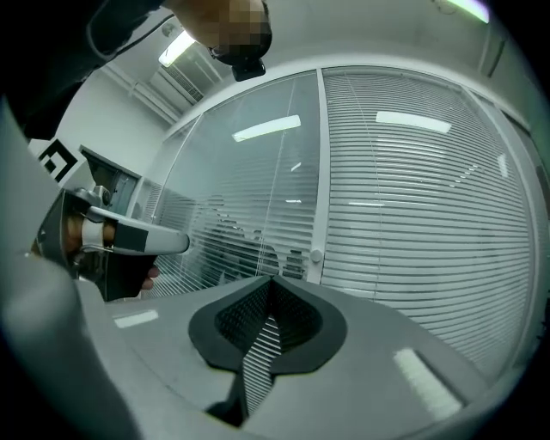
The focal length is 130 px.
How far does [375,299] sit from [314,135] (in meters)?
0.588

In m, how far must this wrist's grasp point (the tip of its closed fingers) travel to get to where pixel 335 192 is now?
0.351

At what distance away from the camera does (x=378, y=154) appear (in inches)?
13.51

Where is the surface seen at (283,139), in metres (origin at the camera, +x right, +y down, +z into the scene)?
(0.035, -0.340, 0.521)

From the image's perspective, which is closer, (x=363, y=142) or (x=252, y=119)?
(x=363, y=142)

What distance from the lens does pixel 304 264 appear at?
1.166 ft

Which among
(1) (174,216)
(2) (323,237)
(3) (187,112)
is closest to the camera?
(2) (323,237)

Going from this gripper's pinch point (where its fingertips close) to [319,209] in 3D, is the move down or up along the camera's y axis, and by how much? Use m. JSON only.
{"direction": "up", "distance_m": 0.075}

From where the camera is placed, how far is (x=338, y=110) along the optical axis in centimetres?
45.4

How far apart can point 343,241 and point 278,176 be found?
31.6 centimetres

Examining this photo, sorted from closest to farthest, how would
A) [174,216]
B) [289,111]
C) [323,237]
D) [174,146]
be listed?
[323,237] < [289,111] < [174,216] < [174,146]

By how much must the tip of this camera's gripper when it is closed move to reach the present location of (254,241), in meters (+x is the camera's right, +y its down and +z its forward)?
(-0.064, 0.033, 0.333)

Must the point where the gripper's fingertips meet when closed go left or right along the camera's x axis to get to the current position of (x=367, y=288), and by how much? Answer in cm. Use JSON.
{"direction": "right", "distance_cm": 24.5}

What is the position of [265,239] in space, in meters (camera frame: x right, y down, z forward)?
(-0.031, 0.075, 0.426)

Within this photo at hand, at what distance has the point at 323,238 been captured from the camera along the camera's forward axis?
1.072 ft

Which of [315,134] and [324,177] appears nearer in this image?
[324,177]

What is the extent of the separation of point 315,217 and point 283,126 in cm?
48.1

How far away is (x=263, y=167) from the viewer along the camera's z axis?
0.519 m

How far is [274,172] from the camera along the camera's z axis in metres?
0.489

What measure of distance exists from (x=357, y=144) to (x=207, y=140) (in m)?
0.948

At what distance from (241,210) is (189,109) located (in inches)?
97.31

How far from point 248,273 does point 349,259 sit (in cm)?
31.4

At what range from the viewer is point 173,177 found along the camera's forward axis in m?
0.871

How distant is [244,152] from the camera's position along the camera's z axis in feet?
1.953

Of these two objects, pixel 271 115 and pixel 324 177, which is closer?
pixel 324 177

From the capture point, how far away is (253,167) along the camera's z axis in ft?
1.774

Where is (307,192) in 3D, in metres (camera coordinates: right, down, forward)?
(0.104, -0.081, 0.413)
